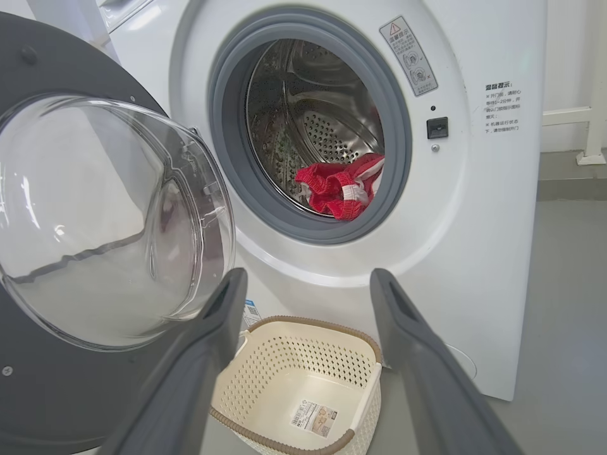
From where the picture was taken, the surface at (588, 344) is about 52.1 cm away.
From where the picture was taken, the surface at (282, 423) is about 54.6 cm away.
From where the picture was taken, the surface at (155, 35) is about 42.7 cm away.
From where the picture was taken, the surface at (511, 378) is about 43.4 cm away.
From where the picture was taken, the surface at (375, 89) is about 33.7 cm away.
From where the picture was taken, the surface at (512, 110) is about 27.6 cm away.
